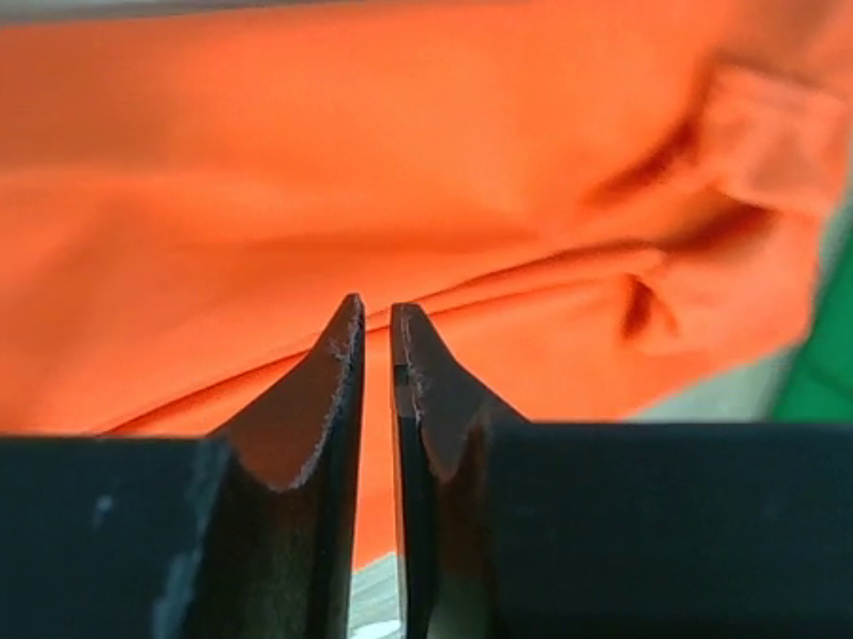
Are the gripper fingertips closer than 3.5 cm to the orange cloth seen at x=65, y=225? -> nope
